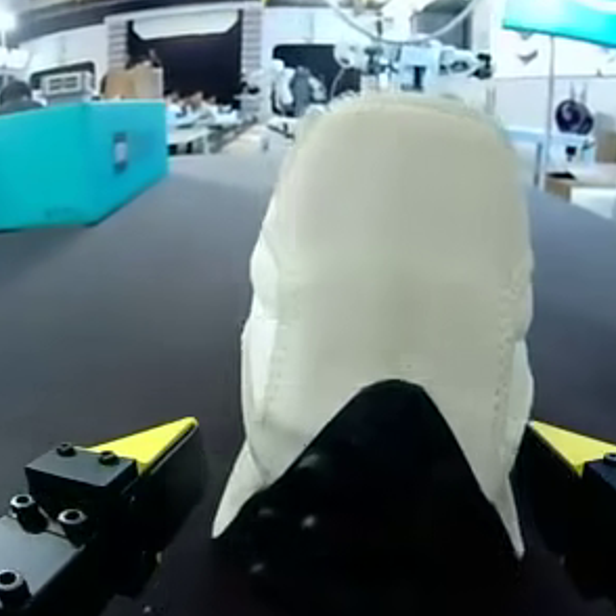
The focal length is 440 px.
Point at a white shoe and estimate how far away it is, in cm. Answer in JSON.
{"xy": [392, 265], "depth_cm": 7.3}
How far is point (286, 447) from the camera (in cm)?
7.6
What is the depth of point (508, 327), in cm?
7.4
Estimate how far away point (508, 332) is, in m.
0.07
